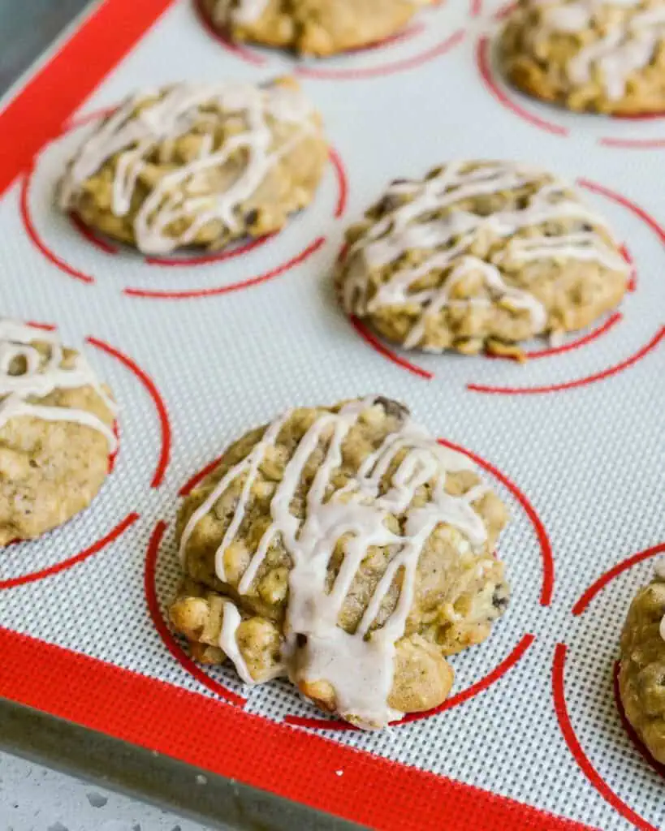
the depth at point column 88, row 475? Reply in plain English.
35.2 centimetres from the camera.

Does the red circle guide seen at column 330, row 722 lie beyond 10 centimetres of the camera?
Yes

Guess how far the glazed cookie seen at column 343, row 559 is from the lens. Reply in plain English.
Estimated at 32.4 centimetres.

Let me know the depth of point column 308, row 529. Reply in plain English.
Depth: 32.9 centimetres.

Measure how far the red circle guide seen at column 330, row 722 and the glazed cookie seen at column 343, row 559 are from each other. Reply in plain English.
Best guess: 3.0 centimetres.

